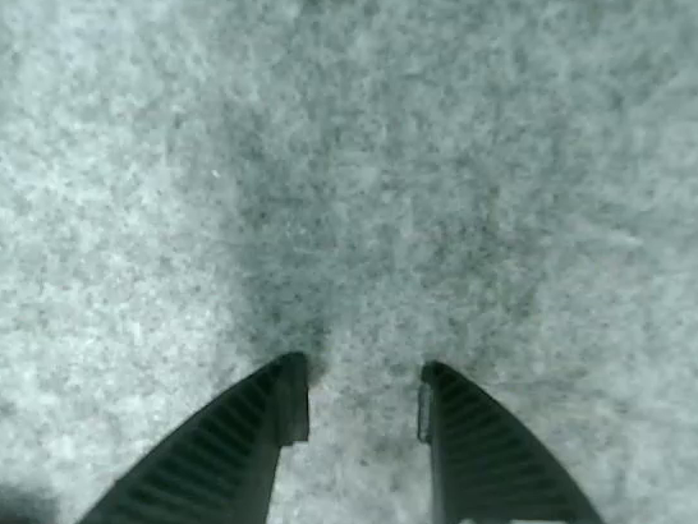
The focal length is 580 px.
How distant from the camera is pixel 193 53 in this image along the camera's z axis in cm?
9.8

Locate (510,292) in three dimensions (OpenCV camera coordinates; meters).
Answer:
(0.034, 0.006, 0.123)

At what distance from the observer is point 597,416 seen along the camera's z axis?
138mm

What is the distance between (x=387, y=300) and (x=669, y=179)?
5.9 cm

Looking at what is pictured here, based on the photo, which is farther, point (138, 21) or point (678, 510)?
point (678, 510)

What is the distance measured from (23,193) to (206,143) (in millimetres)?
35

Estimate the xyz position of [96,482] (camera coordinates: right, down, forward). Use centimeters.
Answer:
(-6.0, 5.2, 13.6)

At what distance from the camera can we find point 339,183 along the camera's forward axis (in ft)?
0.361

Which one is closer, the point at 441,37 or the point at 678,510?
the point at 441,37

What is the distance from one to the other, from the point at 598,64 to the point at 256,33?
0.059m

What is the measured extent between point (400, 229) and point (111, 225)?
56 mm

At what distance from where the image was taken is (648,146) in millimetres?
111

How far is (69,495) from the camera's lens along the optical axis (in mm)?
137

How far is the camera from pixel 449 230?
4.55 inches

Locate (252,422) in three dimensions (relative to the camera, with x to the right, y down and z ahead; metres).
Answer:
(-0.017, 0.028, 0.099)

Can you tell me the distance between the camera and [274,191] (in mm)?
110

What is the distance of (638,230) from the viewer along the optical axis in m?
0.118

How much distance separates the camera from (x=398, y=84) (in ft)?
0.338

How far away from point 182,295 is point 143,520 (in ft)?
0.160

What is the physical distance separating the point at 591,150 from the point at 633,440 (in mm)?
75
